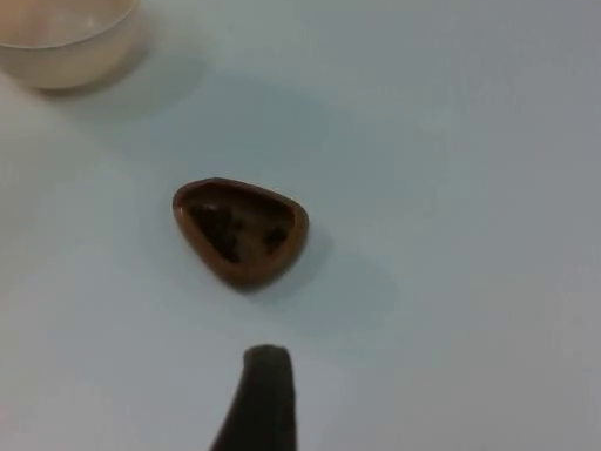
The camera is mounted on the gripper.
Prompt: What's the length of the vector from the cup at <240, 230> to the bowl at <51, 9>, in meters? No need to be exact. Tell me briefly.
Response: distance from the cup at <240, 230> to the bowl at <51, 9> is roughly 0.29 m

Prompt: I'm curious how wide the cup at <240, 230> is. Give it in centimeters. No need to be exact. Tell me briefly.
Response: The cup at <240, 230> is roughly 9 cm across.

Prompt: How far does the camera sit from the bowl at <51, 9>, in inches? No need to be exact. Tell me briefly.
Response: The bowl at <51, 9> has a depth from the camera of 25 in.

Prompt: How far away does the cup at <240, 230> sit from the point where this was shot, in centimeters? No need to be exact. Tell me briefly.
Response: The distance from the camera to the cup at <240, 230> is 48 cm.

